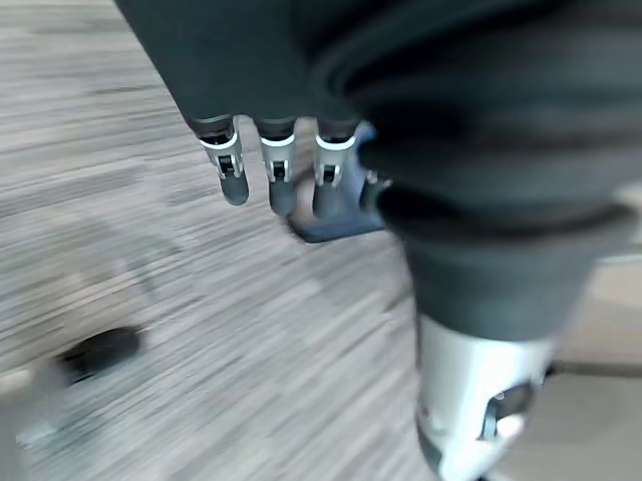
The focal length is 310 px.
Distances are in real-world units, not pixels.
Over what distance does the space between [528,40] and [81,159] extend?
63.9 centimetres

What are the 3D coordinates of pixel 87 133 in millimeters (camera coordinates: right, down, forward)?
(-391, -203, 510)

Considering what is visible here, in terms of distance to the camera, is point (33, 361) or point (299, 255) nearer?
point (33, 361)

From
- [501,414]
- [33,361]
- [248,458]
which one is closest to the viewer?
[501,414]

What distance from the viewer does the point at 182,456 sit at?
0.551 metres

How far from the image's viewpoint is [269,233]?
68.5 centimetres

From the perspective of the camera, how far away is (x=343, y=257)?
2.630 ft

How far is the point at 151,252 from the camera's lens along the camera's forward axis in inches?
21.71

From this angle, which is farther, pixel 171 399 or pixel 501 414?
pixel 171 399

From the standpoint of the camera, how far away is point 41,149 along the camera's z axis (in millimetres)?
476

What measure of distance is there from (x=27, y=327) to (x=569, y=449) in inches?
41.75

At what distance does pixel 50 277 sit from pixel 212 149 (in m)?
0.490

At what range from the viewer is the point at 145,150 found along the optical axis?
1.823 feet

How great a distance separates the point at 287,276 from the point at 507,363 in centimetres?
65.0

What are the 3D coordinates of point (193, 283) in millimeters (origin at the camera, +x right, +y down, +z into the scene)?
(-252, 46, 587)

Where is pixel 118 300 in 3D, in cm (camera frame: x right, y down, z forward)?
(-34.5, 6.9, 51.9)

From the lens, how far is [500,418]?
8.1 centimetres

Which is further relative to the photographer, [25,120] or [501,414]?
[25,120]

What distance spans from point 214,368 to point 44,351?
25.3 centimetres

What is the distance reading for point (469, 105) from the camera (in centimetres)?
4.7

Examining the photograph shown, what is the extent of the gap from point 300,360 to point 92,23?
73.1 cm

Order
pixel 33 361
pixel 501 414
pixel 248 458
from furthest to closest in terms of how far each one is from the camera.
pixel 248 458 → pixel 33 361 → pixel 501 414

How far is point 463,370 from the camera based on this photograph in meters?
0.070
